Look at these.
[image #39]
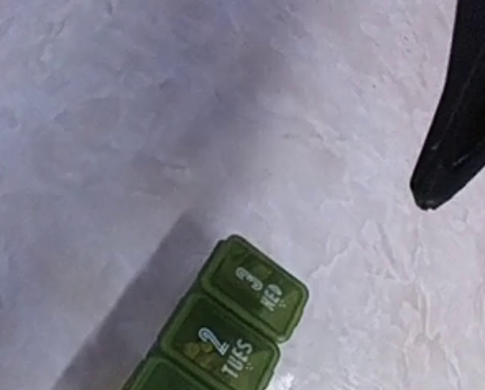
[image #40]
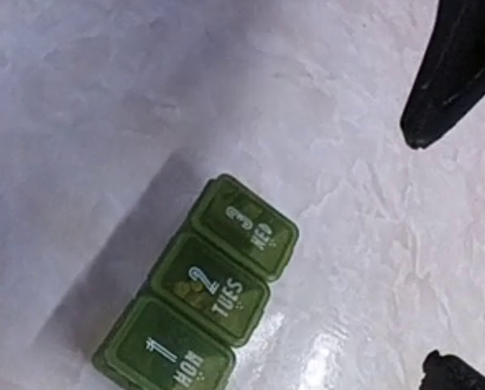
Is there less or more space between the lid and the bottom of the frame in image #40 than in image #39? More
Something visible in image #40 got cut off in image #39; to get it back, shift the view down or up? Down
